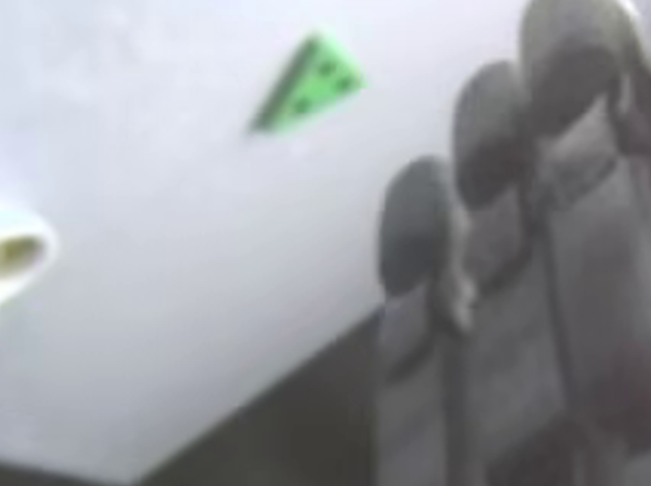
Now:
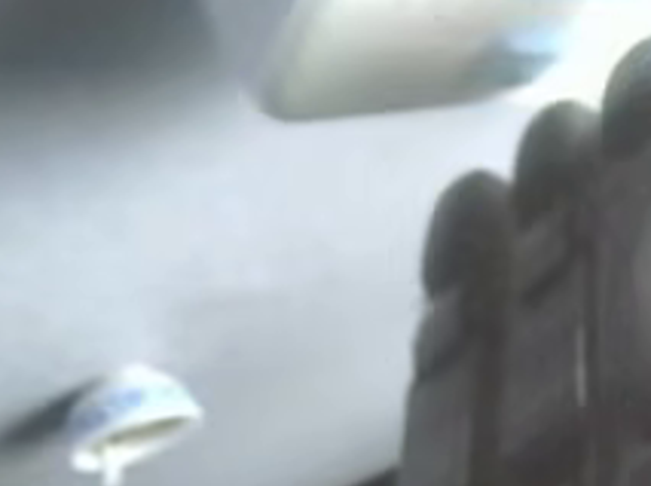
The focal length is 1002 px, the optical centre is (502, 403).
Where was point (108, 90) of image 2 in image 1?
out of view
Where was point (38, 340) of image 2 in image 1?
out of view
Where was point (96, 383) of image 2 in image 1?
out of view
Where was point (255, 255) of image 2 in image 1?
[59, 56]
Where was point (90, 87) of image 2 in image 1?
out of view
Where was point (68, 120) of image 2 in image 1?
out of view
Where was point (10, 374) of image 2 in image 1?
out of view
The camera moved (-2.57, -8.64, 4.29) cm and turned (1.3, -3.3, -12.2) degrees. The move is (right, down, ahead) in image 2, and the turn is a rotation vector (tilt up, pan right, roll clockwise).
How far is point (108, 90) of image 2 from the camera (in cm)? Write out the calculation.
Match in image 1: out of view, so can't triangulate
Estimated depth: about 18.8 cm
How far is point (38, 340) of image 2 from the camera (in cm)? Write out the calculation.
Match in image 1: out of view, so can't triangulate
Estimated depth: about 27.3 cm
